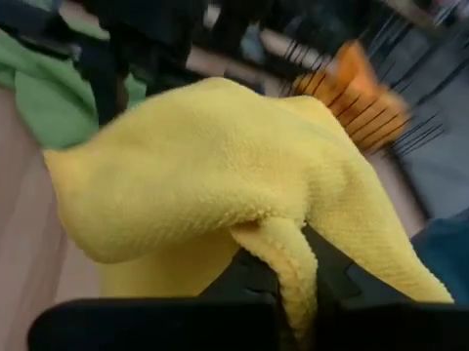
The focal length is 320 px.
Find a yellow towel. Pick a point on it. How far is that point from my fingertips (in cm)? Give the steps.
Where the fingertips would meet: at (286, 231), depth ~ 10.9 cm
Yellow towel: at (223, 165), depth ~ 9.6 cm
Forward = object depth - fingertip depth = 9.6 - 10.9 = -1.3 cm
Right of the fingertips ~ -2.0 cm
Down from the fingertips ~ -2.2 cm
Total distance = sqrt(forward**2 + right**2 + down**2) = sqrt((-1.3)**2 + (-2.0)**2 + (-2.2)**2) = 3.2 cm
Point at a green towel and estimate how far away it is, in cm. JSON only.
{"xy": [45, 82], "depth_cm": 32.8}
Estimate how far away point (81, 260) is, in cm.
26.5
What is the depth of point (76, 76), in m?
0.34
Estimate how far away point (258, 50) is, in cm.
61.3
